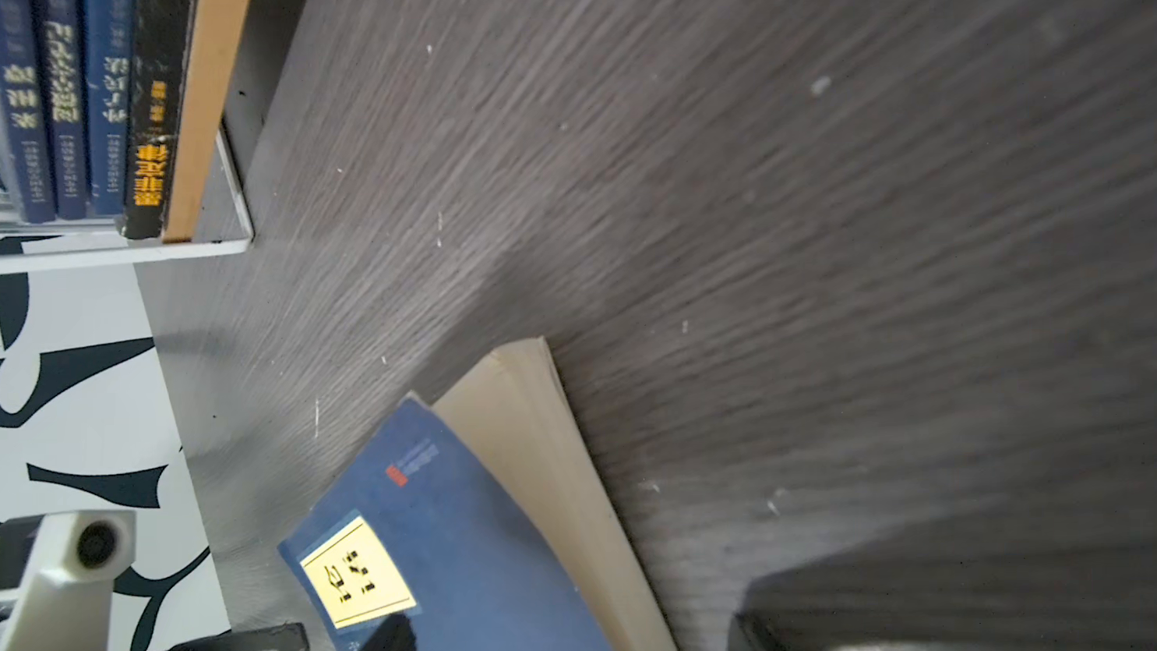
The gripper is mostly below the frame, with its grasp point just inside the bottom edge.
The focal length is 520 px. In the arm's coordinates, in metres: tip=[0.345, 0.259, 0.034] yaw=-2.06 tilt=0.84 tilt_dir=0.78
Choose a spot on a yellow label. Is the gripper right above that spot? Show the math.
Yellow label: at (353, 575)
Going straight down, the gripper lands at: (633, 589)
Offset right in the picture: about -0.105 m
Offset up in the picture: about -0.043 m, after correcting for the viewing angle (in raw pixels, the point is above the landing spot)
Picture right, in the arm's axes = (cos(yaw), sin(yaw)) = (cos(-2.06), sin(-2.06)) = (-0.470, -0.883)
Picture up, in the arm's axes = (-sin(yaw), cos(yaw)) = (0.883, -0.470)
Move = offset right * picture right + offset up * picture up = -0.105 * (-0.470, -0.883) + (-0.043) * (0.883, -0.470) = (0.011, 0.113) m
Goal = tip + move = (0.345, 0.259) + (0.011, 0.113) = (0.356, 0.372) m
Distance to move = sqrt(0.011^2 + 0.113^2) = 0.114 m
Lined up (within 0.02 m)? 0.114 >= 0.02, so no
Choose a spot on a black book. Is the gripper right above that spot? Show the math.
Black book: at (156, 146)
Going straight down, the gripper lands at: (633, 589)
Offset right in the picture: about -0.176 m
Offset up in the picture: about 0.090 m
Picture right, in the arm's axes = (cos(yaw), sin(yaw)) = (cos(-2.06), sin(-2.06)) = (-0.470, -0.883)
Picture up, in the arm's axes = (-sin(yaw), cos(yaw)) = (0.883, -0.470)
Move = offset right * picture right + offset up * picture up = -0.176 * (-0.470, -0.883) + 0.090 * (0.883, -0.470) = (0.162, 0.113) m
Goal = tip + move = (0.345, 0.259) + (0.162, 0.113) = (0.507, 0.372) m
Distance to move = sqrt(0.162^2 + 0.113^2) = 0.198 m
Lined up (within 0.02 m)? 0.198 >= 0.02, so no
